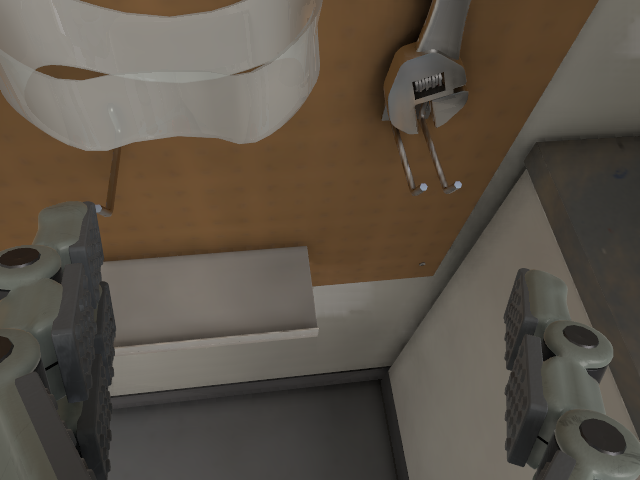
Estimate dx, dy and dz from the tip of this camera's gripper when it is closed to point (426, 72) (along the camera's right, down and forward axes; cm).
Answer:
(6.7, -11.4, 15.3)

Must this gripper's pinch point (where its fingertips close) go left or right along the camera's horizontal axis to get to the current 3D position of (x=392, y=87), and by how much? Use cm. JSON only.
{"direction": "right", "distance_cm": 4.8}

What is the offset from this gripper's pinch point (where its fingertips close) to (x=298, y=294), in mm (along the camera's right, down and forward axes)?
(-19, 42, 345)

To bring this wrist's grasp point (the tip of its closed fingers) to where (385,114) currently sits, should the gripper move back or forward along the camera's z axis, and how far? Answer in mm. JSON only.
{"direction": "forward", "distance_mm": 211}

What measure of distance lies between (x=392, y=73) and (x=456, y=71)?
1.53 inches

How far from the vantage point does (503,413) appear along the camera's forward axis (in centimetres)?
55.3

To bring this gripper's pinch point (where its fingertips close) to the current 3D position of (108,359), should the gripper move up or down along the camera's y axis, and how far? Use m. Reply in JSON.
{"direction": "down", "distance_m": 0.020}

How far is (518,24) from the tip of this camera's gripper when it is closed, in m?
0.252

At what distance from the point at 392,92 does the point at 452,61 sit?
0.129ft

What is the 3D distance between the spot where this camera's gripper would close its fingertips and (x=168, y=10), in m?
0.202

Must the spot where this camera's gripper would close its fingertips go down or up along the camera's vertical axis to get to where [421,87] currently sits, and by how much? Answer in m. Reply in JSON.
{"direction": "up", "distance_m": 0.108}

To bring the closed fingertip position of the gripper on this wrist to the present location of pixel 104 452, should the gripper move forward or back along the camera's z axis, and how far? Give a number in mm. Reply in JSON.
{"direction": "back", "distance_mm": 38}

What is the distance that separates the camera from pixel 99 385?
112 millimetres

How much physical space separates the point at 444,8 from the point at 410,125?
0.277ft

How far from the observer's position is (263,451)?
3.562 feet

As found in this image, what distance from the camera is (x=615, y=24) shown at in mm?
345

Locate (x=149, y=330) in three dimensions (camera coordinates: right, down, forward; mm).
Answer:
(-161, 85, 462)

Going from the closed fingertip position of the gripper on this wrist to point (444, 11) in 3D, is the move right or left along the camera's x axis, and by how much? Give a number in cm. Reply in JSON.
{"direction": "right", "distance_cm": 7.0}

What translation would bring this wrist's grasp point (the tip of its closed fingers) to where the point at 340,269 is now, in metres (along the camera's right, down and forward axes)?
(0.027, 0.023, 0.434)

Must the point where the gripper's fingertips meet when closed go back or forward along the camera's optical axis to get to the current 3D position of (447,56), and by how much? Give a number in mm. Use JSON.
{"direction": "forward", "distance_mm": 146}
